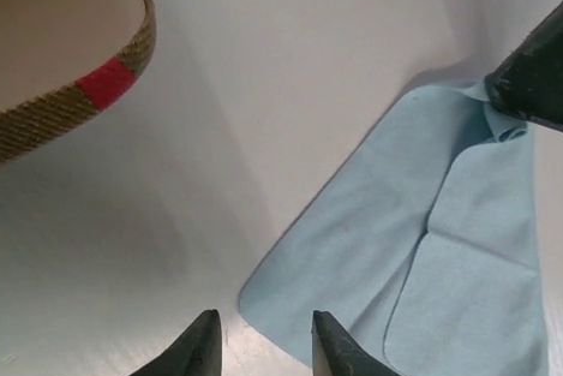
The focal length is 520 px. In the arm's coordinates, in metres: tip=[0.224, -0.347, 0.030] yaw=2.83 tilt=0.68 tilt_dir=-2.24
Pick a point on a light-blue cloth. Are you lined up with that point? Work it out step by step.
Light-blue cloth: at (405, 255)
Where the gripper would land if lowered vertically: (249, 301)
Gap right in the picture: about 0.055 m
Gap up in the picture: about 0.011 m
Picture right, in the arm's axes = (cos(yaw), sin(yaw)) = (cos(2.83), sin(2.83)) = (-0.952, 0.307)
Picture up, in the arm's axes = (-sin(yaw), cos(yaw)) = (-0.307, -0.952)
Move = gap right * picture right + gap up * picture up = 0.055 * (-0.952, 0.307) + 0.011 * (-0.307, -0.952) = (-0.056, 0.006) m
Target = tip + move = (0.224, -0.347) + (-0.056, 0.006) = (0.168, -0.341) m
Length of the move = sqrt((-0.056)^2 + 0.006^2) = 0.056 m
Lined up (within 0.02 m)? 0.056 >= 0.02, so no
